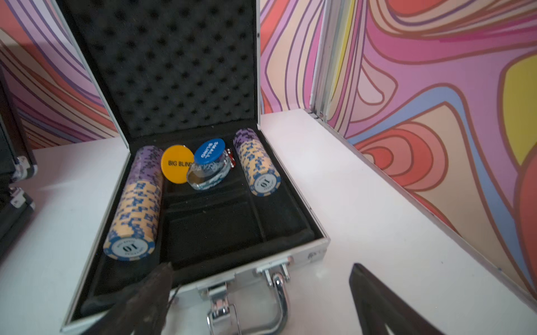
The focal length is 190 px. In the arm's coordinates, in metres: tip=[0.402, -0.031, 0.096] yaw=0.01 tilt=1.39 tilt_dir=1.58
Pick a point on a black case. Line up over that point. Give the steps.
Black case: pixel (170, 55)
Where the gripper would land: (262, 330)
Error right in the image ≈ -0.120 m
Error up in the image ≈ 0.233 m
Image right, in the arm's axes = (cos(yaw), sin(yaw)) = (cos(0.01), sin(0.01)) = (1.000, 0.010)
Image up, in the arm's axes = (-sin(yaw), cos(yaw)) = (-0.010, 1.000)
Move = error right × image right + error up × image up = -0.120 × (1.000, 0.010) + 0.233 × (-0.010, 1.000) = (-0.122, 0.232) m
Goal = tip + move = (0.402, -0.031) + (-0.122, 0.232) = (0.280, 0.201) m
Distance to move = √((-0.122)² + 0.232²) = 0.262 m
Lined up to begin with (within 0.02 m)? 0.262 ≥ 0.02, so no
